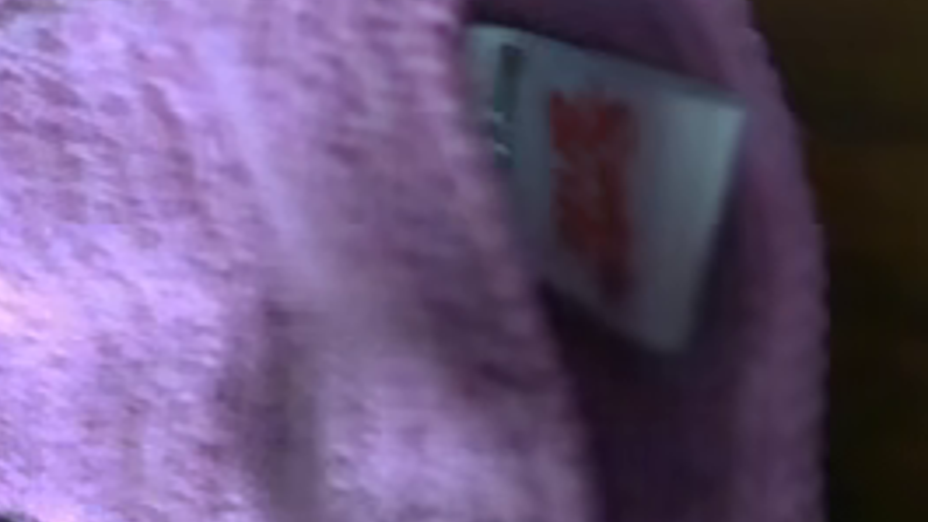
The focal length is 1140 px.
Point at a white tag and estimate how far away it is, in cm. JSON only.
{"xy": [611, 131], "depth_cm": 8.2}
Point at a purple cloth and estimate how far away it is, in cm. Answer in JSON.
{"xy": [68, 268], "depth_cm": 11.7}
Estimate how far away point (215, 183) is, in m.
0.101
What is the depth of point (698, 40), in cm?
7.8
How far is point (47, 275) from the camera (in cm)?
11.9
